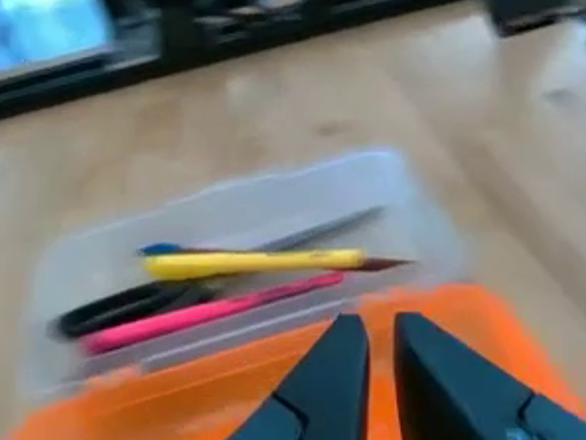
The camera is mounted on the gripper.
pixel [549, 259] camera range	334 millimetres.
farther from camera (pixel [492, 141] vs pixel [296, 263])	Pixel [492, 141].
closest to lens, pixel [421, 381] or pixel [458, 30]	Pixel [421, 381].
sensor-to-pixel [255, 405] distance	295 millimetres.
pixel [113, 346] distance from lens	323 millimetres.
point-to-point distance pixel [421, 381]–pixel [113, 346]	264 millimetres.
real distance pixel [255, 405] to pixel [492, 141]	258 millimetres.
